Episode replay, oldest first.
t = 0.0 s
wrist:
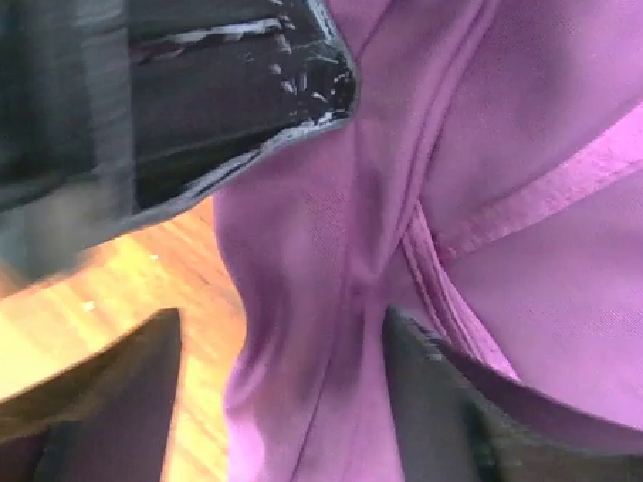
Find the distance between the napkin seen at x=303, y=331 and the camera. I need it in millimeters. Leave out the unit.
158
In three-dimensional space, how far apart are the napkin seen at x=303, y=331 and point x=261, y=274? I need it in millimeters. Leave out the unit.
20
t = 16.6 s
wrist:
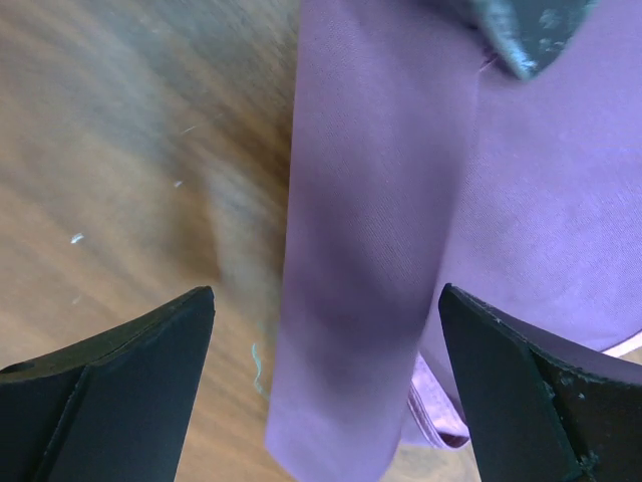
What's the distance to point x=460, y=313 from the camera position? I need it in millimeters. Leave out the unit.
125
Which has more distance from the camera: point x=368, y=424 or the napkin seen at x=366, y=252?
point x=368, y=424
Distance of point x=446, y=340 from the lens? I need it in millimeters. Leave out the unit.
141
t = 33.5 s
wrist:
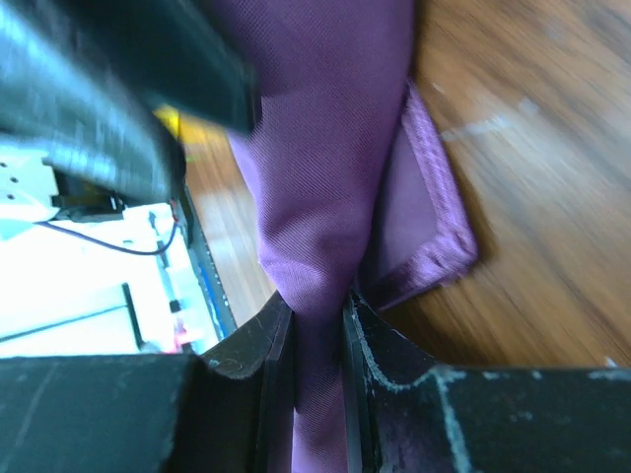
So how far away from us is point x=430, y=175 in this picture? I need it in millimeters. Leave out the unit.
101
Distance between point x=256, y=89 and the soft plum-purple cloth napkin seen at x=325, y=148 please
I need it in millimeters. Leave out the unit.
29
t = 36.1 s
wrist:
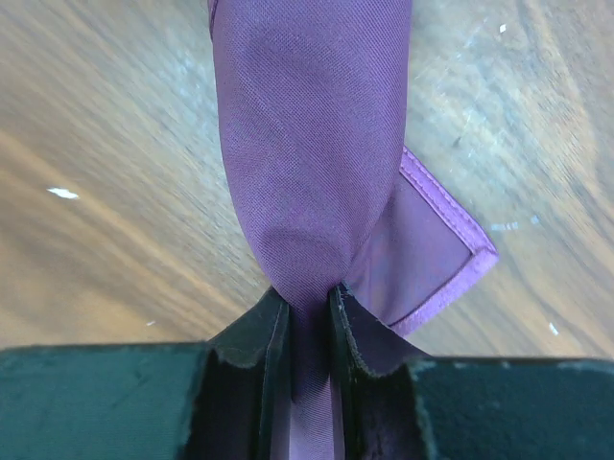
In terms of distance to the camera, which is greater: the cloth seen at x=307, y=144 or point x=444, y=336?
point x=444, y=336
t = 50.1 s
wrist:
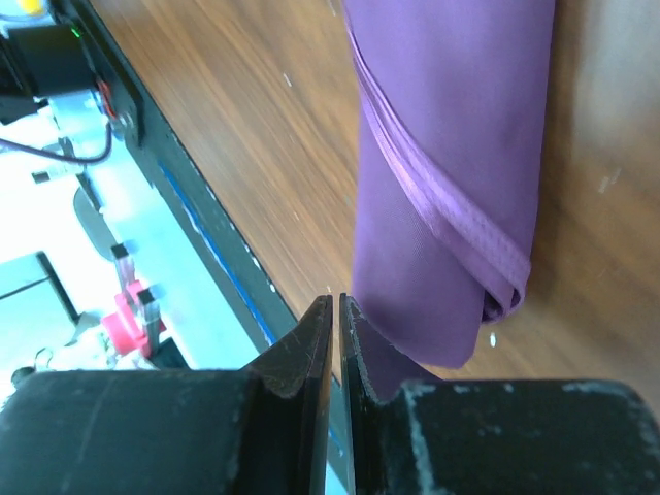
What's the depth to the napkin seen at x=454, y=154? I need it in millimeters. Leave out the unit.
106
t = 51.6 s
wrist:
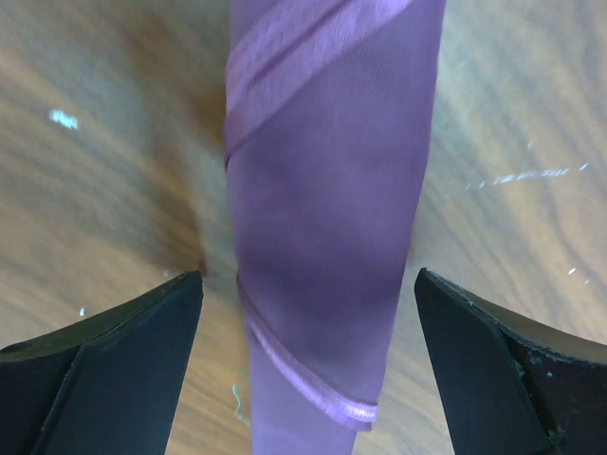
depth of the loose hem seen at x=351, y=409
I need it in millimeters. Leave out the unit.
147
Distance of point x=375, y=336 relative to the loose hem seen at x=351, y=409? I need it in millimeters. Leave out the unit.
34
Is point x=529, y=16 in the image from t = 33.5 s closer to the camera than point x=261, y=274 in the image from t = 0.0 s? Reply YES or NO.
YES
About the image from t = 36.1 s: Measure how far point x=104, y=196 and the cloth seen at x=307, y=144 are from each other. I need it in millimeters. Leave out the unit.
89
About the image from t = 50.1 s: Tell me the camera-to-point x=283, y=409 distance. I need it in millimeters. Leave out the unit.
43
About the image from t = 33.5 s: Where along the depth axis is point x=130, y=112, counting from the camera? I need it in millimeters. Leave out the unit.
61
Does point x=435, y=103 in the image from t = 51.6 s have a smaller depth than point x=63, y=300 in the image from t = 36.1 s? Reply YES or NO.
YES
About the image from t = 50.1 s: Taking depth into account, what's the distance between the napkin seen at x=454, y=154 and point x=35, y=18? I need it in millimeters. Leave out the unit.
498
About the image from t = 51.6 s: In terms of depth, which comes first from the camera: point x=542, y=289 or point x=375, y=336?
point x=375, y=336
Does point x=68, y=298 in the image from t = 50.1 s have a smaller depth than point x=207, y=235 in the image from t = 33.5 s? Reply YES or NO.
NO
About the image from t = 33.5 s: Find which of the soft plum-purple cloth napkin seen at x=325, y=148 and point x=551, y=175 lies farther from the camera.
soft plum-purple cloth napkin seen at x=325, y=148
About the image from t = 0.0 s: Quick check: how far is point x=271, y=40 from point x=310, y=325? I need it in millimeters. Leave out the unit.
83
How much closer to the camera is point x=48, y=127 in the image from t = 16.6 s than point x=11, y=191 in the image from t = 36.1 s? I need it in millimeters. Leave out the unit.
21
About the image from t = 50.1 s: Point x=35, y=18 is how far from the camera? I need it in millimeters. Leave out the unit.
406
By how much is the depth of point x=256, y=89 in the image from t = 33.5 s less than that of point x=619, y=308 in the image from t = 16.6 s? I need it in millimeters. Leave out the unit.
103
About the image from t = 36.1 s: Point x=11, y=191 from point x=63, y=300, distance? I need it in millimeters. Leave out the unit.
52
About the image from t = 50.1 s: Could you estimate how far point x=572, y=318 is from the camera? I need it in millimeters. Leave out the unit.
132
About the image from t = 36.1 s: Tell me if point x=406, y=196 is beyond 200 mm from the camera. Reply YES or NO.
NO
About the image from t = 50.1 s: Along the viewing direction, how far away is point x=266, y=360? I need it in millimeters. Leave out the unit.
85
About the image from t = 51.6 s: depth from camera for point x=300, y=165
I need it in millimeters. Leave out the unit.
106
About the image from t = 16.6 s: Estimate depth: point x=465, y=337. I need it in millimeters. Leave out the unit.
121
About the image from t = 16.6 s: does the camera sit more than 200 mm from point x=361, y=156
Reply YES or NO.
NO
